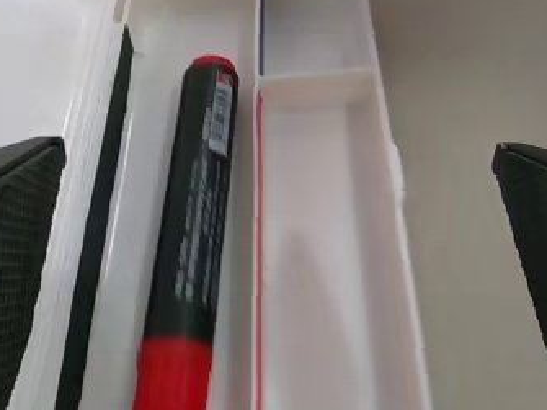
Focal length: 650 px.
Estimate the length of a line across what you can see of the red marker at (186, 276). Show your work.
Real size ≈ 1.6 cm
Endpoints: (154, 273), (217, 280)
Size in the image = sqrt((217 - 154)^2 + (280 - 273)^2) = 63 px
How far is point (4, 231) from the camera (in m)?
0.078
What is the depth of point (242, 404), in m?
0.150
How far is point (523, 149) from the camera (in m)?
0.097
